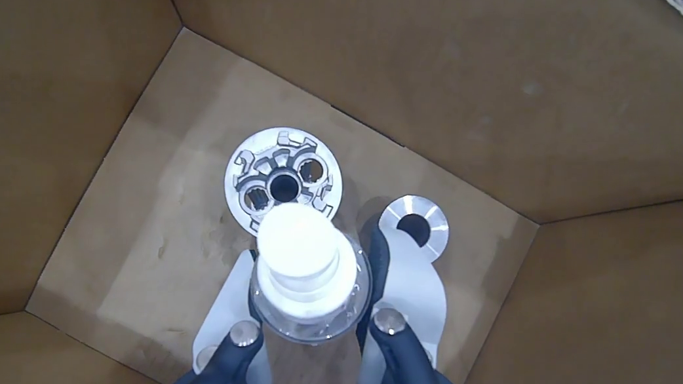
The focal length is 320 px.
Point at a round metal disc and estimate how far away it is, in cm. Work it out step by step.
Location: (404, 213)
Edge pixels: (390, 203), (447, 241)
Size in the image = sqrt((447 - 390)^2 + (241 - 203)^2) = 69 px
Real size ≈ 3.7 cm
Depth = focal length * real size / size in the image = 320 * 3.7 / 69 = 17.2 cm
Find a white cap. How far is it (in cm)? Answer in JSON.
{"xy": [307, 261], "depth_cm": 7.6}
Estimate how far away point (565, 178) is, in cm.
16.7
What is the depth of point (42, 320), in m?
0.201
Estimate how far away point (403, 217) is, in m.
0.168
